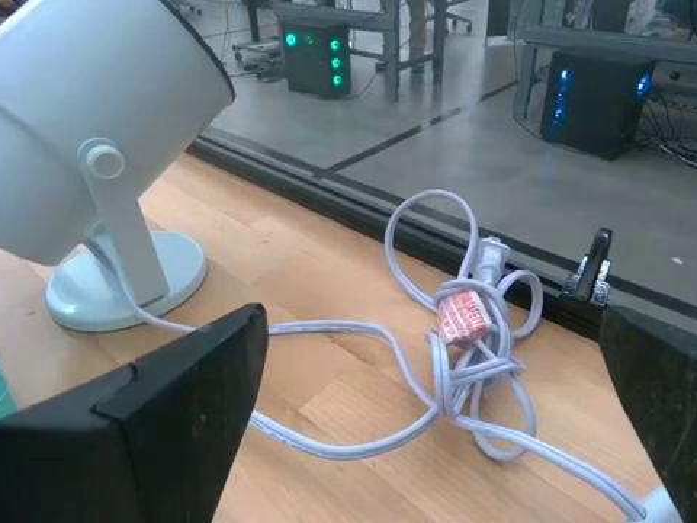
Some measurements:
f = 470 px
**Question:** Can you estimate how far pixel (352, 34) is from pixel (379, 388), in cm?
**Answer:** 356.7

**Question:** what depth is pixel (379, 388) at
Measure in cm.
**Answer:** 25.6

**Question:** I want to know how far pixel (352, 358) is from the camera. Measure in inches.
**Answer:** 10.8

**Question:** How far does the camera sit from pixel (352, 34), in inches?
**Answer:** 133.5

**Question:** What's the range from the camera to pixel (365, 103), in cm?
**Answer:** 326.5

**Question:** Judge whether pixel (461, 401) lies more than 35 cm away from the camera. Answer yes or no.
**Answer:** No.

